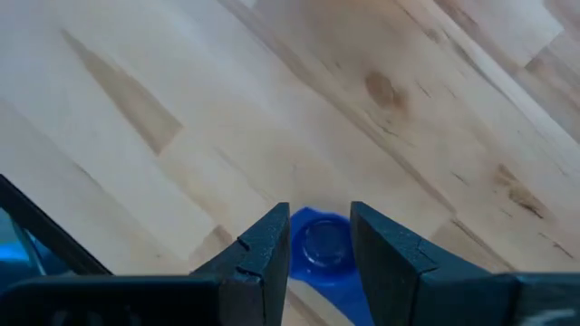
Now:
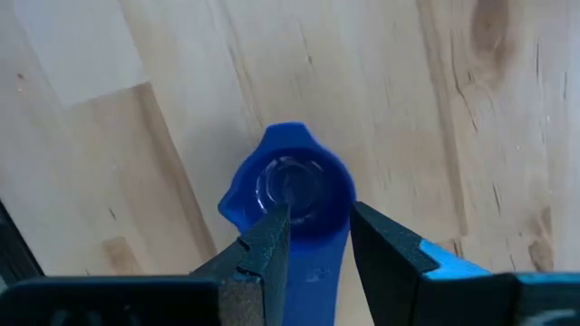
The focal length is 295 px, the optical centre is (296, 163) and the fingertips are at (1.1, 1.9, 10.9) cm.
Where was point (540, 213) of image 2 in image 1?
[498, 170]
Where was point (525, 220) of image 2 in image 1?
[491, 180]
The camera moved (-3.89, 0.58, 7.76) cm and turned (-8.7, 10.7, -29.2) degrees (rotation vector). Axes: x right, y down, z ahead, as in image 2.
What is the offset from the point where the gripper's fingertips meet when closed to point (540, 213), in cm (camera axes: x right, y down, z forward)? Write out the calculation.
In image 1: (498, 170)
Lens distortion: small
Corrected for the turn = (498, 170) rotated by (8.7, -10.7, 29.2) degrees = (411, 203)
Shift in x = 411 - 540 = -129 px
Pixels from centre = 411 - 296 = 115 px
Depth = (focal length * move right - pixels from centre * move ahead) / shift = (295 * (-3.89) - 115 * 7.76) / (-129) = (-1147.55 - 892.4) / (-129) = -2039.95 / (-129) = 15.8 cm
Right of the camera ~ 13.3 cm
Down from the camera ~ 2.7 cm
Offset = (right, down, depth) - fingertips = (13.3, 2.7, 15.8) - (1.1, 1.9, 10.9) = (12.2, 0.8, 4.9) cm
Between the fingers? no
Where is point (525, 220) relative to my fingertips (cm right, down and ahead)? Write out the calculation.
In image 1: (491, 180)
Lens distortion: small
Corrected for the turn = (491, 180) rotated by (8.7, -10.7, 29.2) degrees = (401, 208)
Shift in x = 401 - 525 = -124 px
Pixels from centre = 401 - 296 = 105 px
Depth = (focal length * move right - pixels from centre * move ahead) / shift = (295 * (-3.89) - 105 * 7.76) / (-124) = (-1147.55 - 814.8) / (-124) = -1962.35 / (-124) = 15.8 cm
Right of the camera = (x - centre x) * depth / focal length = (525 - 296) * 15.8 / 295 = 12.3 cm
Down from the camera = (y - centre y) * depth / focal length = (220 - 163) * 15.8 / 295 = 3.1 cm
Offset = (right, down, depth) - fingertips = (12.3, 3.1, 15.8) - (1.1, 1.9, 10.9) = (11.2, 1.2, 4.9) cm
Between the fingers? no
